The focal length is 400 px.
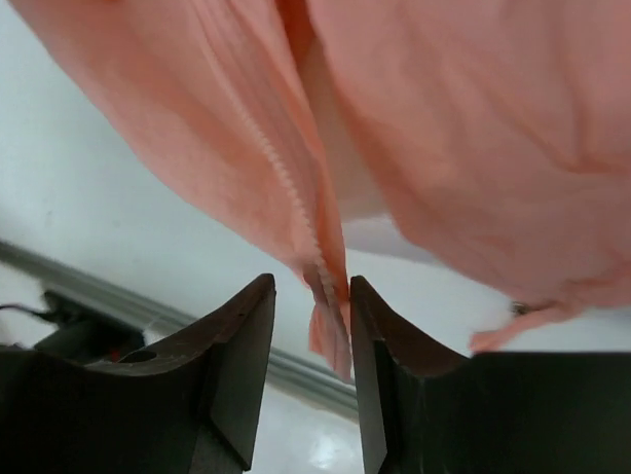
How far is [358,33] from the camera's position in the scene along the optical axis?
14.3cm

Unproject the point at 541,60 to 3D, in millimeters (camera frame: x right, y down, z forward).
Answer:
(80, -63, 138)

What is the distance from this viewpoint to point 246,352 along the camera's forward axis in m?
0.10

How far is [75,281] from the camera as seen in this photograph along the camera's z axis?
0.50m

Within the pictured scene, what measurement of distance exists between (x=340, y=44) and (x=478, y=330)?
18.4 centimetres

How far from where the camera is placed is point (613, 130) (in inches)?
5.71

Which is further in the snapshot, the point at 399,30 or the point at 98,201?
the point at 98,201

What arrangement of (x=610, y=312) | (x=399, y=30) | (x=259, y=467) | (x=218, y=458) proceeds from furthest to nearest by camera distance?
1. (x=259, y=467)
2. (x=610, y=312)
3. (x=399, y=30)
4. (x=218, y=458)

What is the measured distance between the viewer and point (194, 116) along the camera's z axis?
19.9 cm

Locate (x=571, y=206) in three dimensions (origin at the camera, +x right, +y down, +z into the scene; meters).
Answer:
(0.109, -0.013, 0.168)

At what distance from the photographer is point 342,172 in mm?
239

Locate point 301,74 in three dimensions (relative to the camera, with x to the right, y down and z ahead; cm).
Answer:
(-0.7, -8.8, 21.8)

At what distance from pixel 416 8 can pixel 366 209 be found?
4.98 inches

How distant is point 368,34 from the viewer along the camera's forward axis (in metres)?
0.14

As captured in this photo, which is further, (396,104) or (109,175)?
(109,175)

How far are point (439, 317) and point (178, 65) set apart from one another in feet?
0.68

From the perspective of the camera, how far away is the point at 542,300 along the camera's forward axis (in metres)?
0.21

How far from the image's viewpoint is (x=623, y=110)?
5.58 inches

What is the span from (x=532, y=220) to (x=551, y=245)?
0.02 metres

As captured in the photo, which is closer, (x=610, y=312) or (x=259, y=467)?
(x=610, y=312)

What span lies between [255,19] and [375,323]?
124mm

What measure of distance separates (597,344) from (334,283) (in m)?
0.16

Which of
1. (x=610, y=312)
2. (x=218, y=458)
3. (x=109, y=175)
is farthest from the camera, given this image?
(x=109, y=175)
